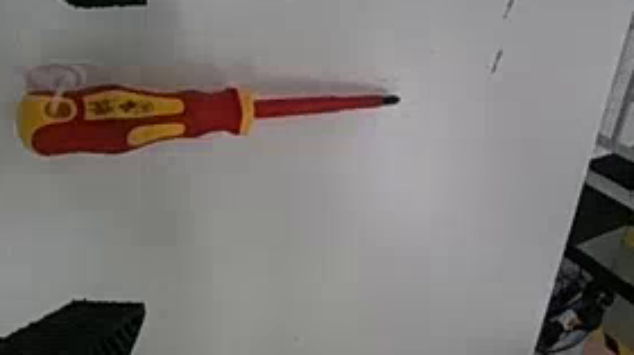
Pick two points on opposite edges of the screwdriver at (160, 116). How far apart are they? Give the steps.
True span ≈ 16.9 cm
Opposite edges: (18, 122), (355, 109)
Span in pixels = √((355 − 18)² + (122 − 109)²) = 337 px
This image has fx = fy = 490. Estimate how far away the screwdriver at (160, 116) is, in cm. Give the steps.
Distance = focal length × true span ÷ span in pixels = 490 × 16.9 ÷ 337 = 24.6 cm
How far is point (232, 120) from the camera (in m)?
0.240
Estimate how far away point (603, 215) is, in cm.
210.6
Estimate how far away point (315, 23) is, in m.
0.264
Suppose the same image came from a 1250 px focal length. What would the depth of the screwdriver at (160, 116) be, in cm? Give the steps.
Distance = focal length × true span ÷ span in pixels = 1250 × 16.9 ÷ 337 = 62.7 cm
